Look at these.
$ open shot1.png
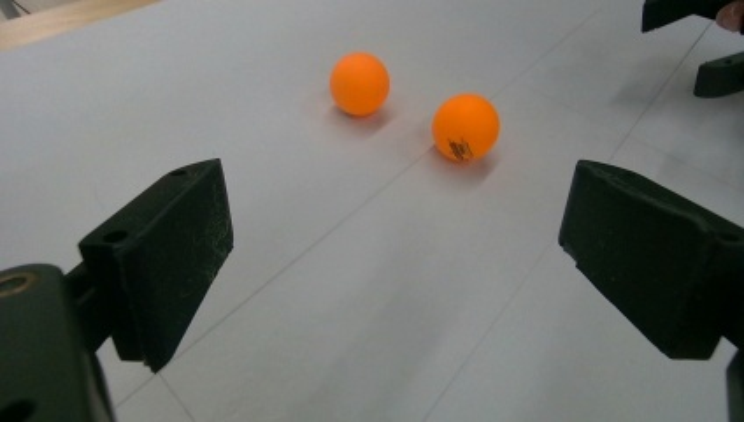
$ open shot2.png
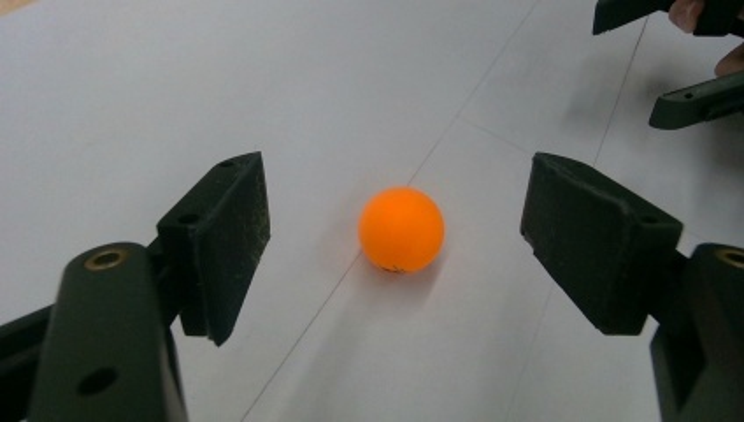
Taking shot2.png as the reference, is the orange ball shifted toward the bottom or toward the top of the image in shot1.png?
Toward the top.
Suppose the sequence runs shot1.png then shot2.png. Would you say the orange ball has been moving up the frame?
No.
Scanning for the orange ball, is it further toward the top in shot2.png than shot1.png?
No.
